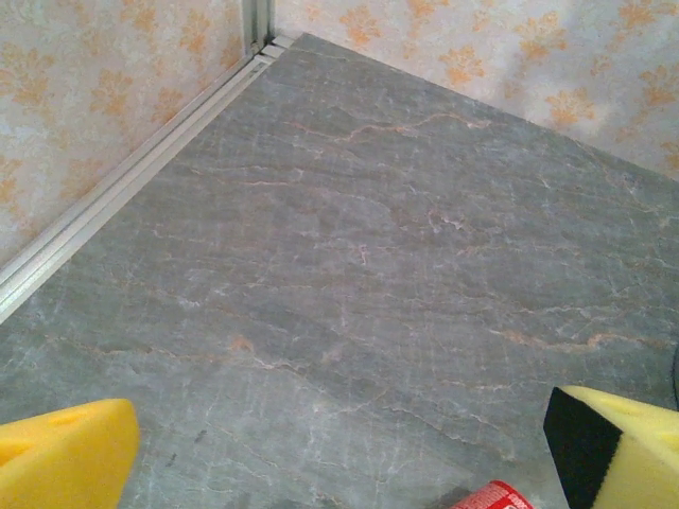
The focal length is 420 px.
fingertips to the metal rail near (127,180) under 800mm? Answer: yes
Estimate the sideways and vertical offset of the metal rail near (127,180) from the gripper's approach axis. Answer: 218mm to the left, then 44mm down
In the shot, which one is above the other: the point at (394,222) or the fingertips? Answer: the point at (394,222)
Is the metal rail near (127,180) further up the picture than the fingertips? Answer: yes
